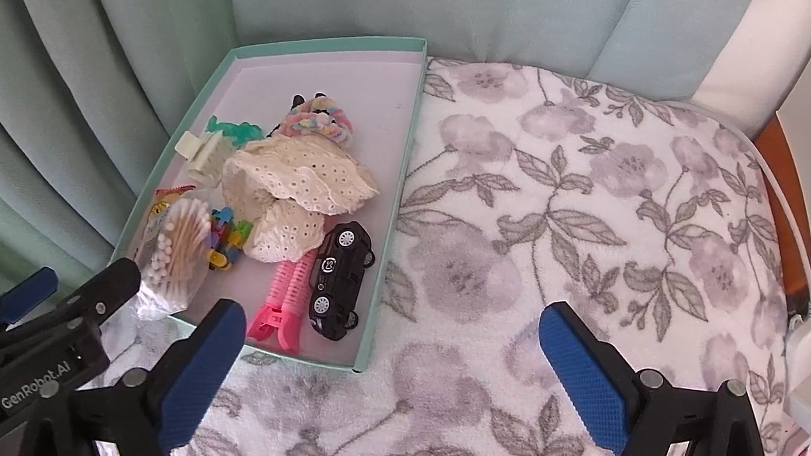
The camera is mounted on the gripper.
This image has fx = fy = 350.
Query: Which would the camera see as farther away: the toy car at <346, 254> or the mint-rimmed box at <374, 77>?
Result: mint-rimmed box
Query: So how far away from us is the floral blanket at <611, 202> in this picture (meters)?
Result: 0.238
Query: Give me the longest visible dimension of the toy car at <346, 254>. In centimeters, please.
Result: 7.2
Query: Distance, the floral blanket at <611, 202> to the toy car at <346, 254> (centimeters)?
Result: 20.4
